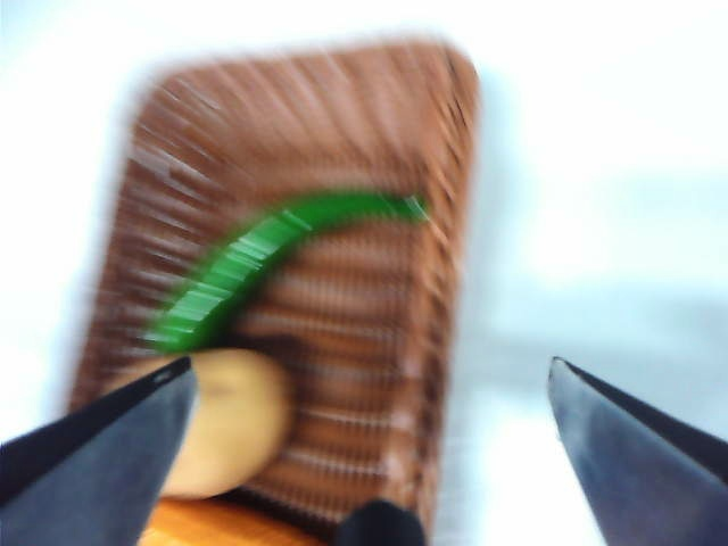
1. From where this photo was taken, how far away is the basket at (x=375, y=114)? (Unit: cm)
26.2
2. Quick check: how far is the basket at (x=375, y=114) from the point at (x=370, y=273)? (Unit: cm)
8.2
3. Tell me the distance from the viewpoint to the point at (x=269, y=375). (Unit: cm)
23.1
